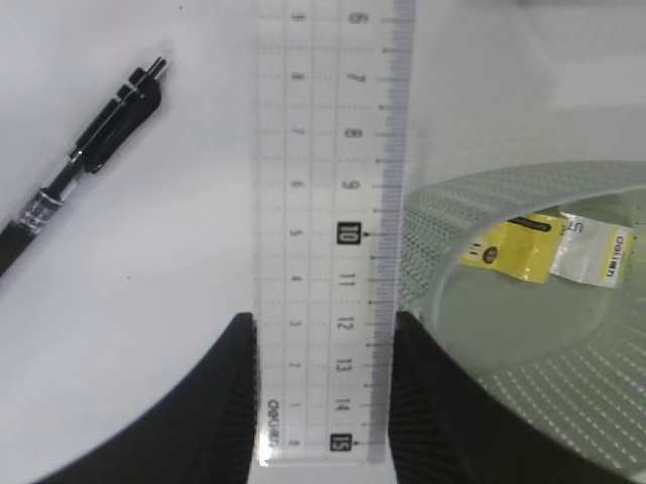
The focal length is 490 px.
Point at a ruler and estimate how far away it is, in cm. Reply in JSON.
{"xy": [333, 55], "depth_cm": 9.1}
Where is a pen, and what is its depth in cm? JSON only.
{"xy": [135, 101], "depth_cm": 21.2}
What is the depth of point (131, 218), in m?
0.23
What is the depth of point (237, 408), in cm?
8.7
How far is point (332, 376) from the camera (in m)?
0.11
